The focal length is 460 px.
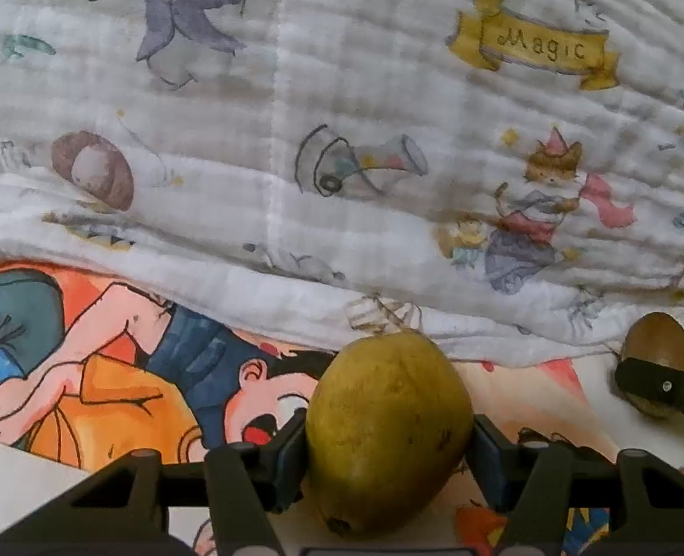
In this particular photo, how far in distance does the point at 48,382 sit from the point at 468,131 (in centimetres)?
18.3

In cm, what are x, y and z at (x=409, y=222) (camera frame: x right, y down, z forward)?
(2.7, -2.2, 17.8)

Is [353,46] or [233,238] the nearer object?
[353,46]

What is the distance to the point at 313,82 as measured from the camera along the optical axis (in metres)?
0.142

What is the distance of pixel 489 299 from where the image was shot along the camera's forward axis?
8.05 inches

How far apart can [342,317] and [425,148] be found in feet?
0.253

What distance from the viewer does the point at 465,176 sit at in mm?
166

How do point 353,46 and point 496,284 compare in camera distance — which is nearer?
point 353,46

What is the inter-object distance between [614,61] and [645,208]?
0.080 meters

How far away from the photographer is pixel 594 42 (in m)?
0.133

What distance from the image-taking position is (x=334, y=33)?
13.2 centimetres

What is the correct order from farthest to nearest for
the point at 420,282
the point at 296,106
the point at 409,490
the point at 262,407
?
the point at 420,282 > the point at 262,407 > the point at 296,106 > the point at 409,490

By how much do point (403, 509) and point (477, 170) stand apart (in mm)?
123

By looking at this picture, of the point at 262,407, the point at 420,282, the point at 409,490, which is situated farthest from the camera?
the point at 420,282

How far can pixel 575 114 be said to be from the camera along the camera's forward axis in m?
0.152

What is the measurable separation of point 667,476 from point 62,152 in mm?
222

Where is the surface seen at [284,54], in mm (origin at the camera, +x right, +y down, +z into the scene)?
(-20, -73, 136)

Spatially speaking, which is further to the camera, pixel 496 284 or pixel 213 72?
pixel 496 284

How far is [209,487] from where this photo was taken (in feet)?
0.272

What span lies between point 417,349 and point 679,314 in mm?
233

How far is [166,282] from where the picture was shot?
0.178 m

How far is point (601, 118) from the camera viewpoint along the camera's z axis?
0.153m

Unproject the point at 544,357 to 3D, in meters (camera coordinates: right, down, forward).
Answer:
(0.110, 0.042, 0.228)
